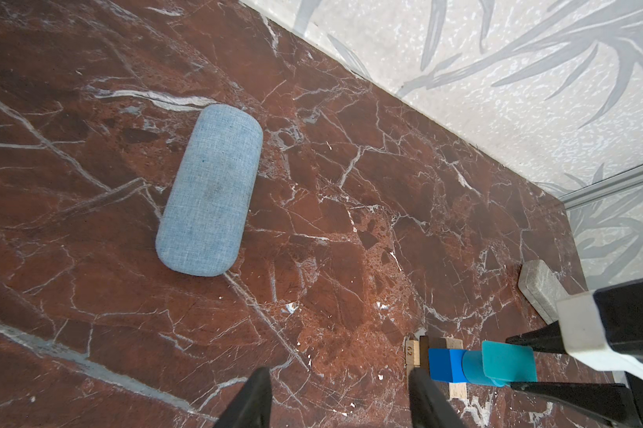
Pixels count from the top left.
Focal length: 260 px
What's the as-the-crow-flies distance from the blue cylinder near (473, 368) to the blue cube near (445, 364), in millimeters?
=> Estimated: 26 mm.
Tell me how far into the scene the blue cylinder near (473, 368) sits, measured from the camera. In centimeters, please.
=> 26.0 cm from the camera.
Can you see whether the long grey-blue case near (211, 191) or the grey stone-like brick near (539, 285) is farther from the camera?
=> The grey stone-like brick sits farther back.
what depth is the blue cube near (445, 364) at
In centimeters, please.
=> I'd say 27.3 cm.
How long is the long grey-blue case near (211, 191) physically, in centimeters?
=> Estimated 15.7 cm.
